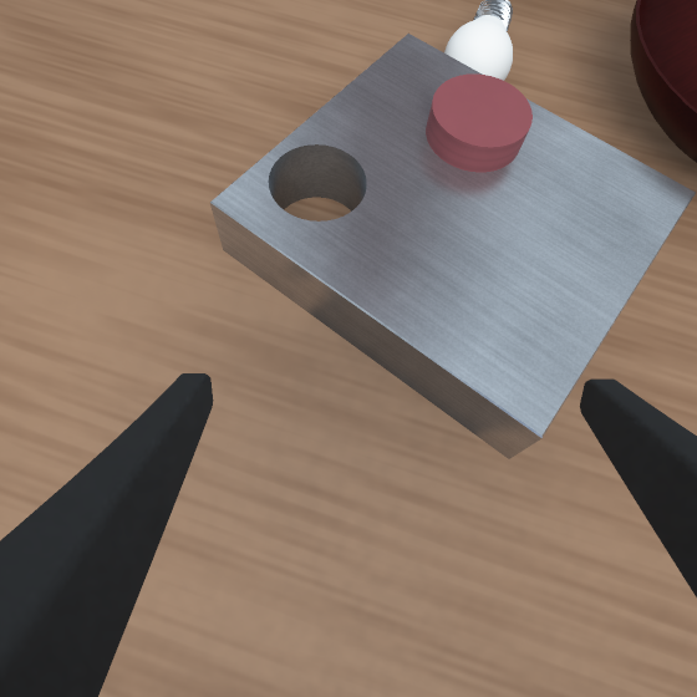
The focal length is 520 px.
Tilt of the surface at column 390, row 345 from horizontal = 90°
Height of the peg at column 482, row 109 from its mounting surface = 12 millimetres
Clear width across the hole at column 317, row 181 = 34 millimetres
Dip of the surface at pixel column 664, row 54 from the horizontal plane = 38°
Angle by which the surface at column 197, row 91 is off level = 0°
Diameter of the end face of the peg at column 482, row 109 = 36 millimetres
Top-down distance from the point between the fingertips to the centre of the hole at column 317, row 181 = 94 millimetres
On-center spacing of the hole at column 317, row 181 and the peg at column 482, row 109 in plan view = 63 millimetres
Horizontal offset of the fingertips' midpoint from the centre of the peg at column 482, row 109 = 124 millimetres
